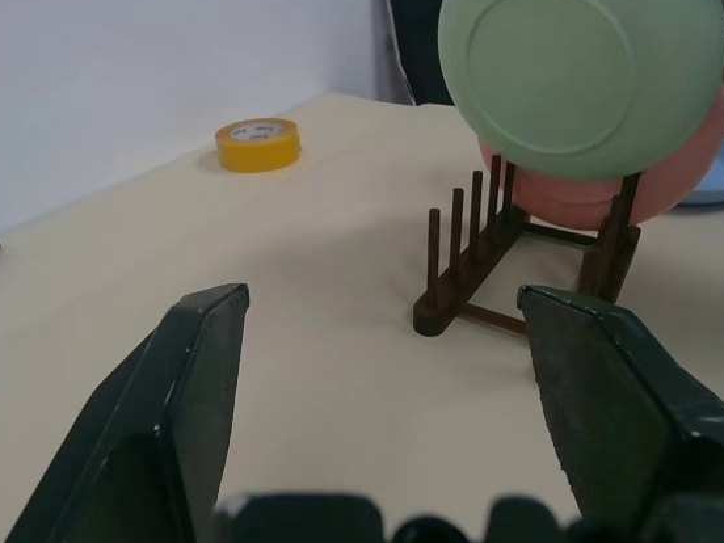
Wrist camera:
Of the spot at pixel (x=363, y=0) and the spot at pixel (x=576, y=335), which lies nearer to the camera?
the spot at pixel (x=576, y=335)
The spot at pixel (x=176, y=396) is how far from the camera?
Looks like 0.063 m.
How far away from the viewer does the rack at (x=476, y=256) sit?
Approximately 0.394 m.
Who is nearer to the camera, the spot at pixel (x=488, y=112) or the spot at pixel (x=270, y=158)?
Looks like the spot at pixel (x=488, y=112).
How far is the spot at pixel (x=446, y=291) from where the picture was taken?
Looks like 0.361 m.
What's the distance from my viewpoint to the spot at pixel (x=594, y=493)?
Maybe 0.075 m.
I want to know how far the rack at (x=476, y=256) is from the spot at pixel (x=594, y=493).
They're about 0.326 m apart.
